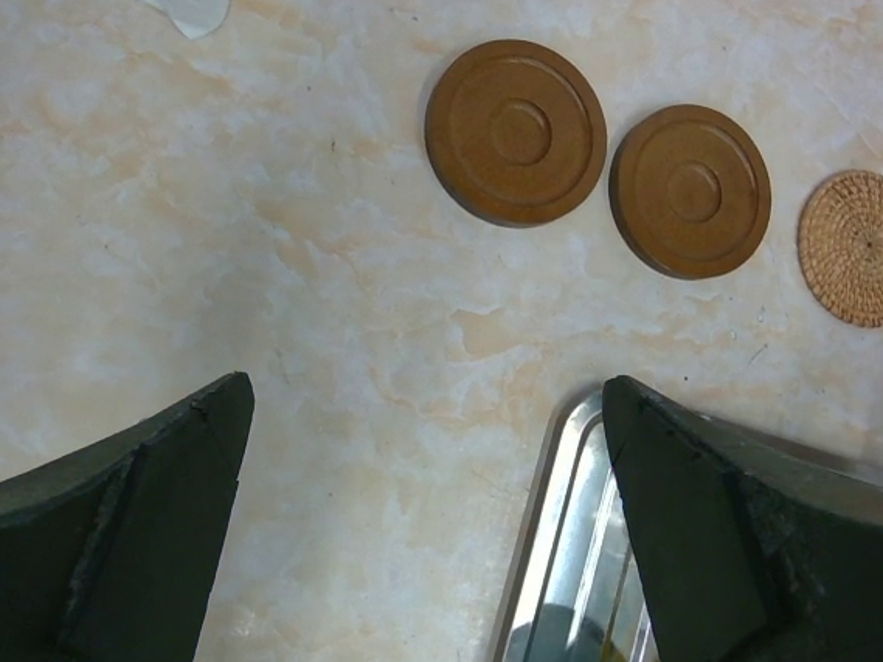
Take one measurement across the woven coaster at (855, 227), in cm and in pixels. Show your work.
Real span ≈ 10.4 cm
Opposite edges: (855, 171), (855, 323)
Span in pixels = 323 - 171 = 152 px
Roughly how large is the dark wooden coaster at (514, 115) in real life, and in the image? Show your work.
Real span ≈ 10.9 cm
Opposite edges: (515, 41), (515, 225)
Span in pixels = 225 - 41 = 184 px
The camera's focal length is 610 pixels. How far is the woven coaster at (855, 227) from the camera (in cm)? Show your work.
Depth = focal length * real span / span in pixels = 610 * 10.4 / 152 = 41.7 cm
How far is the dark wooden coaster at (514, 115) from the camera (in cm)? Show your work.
Depth = focal length * real span / span in pixels = 610 * 10.9 / 184 = 36.1 cm
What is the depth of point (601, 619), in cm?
35.1
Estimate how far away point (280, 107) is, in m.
0.331
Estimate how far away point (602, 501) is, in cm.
35.6
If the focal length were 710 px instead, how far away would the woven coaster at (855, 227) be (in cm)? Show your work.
Depth = focal length * real span / span in pixels = 710 * 10.4 / 152 = 48.6 cm
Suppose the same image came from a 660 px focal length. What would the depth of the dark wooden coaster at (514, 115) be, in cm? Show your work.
Depth = focal length * real span / span in pixels = 660 * 10.9 / 184 = 39.1 cm
